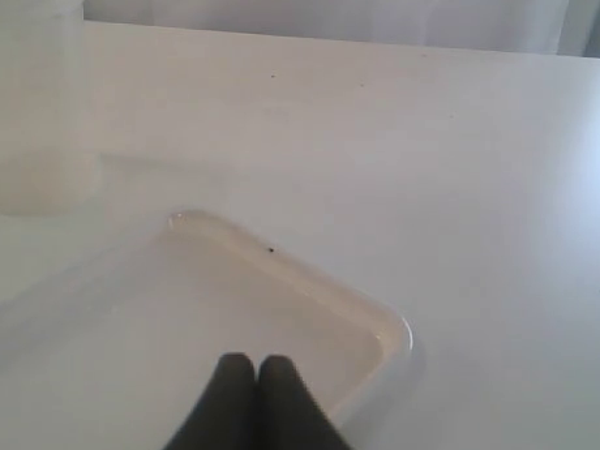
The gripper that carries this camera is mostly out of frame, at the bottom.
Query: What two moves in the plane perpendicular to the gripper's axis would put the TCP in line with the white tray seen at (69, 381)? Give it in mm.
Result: You'd move 81 mm left and 85 mm down.
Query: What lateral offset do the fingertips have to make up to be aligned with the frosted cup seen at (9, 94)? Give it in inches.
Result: About 4.7 in left.
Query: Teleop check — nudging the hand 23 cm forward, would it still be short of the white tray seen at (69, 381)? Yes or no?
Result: No
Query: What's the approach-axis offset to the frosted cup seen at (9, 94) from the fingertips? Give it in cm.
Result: Something like 23.6 cm.
